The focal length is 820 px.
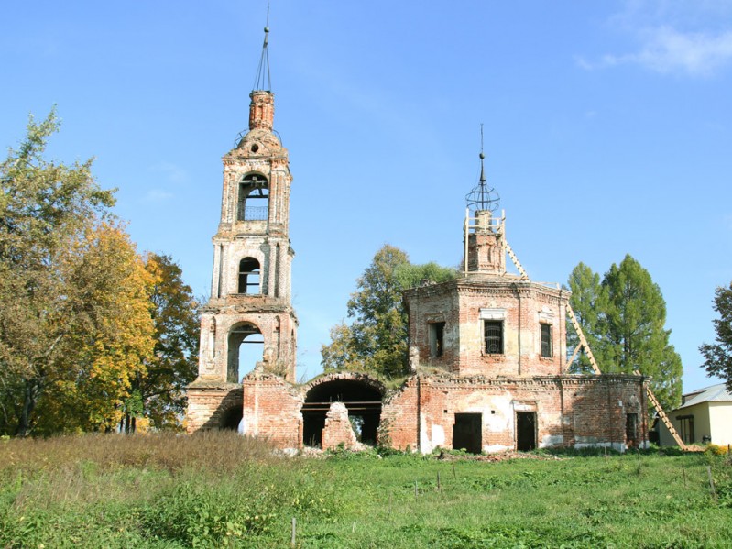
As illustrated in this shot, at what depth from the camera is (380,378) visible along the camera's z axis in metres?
29.5

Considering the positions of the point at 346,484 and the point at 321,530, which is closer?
the point at 321,530

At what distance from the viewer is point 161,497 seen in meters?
14.8

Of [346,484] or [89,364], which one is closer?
[346,484]

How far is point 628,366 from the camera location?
4257 centimetres

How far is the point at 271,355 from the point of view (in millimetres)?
31619

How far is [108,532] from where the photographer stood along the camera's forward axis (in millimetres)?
13060

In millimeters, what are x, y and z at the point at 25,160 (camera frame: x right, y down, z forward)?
(-10667, -3556, 25694)

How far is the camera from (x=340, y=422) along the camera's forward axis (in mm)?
28308

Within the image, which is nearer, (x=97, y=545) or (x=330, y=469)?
(x=97, y=545)

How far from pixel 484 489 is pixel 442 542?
21.2ft

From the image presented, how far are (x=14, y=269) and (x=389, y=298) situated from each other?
2285 centimetres

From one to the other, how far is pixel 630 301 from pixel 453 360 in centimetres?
1762

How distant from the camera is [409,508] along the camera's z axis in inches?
653

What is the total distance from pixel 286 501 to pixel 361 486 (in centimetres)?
445

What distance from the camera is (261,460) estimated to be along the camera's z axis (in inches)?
750

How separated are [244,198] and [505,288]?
1179 cm

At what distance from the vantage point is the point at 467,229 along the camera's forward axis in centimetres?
3333

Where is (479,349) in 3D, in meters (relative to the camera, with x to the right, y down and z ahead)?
(4.19, 2.77, 30.08)

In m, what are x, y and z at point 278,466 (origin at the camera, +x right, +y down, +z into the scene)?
(-1.92, 4.17, 17.83)

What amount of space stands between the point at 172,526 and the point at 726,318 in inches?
839

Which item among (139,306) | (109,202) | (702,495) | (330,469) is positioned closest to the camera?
(702,495)

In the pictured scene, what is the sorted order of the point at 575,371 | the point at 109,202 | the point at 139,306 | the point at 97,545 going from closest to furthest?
the point at 97,545 → the point at 109,202 → the point at 139,306 → the point at 575,371
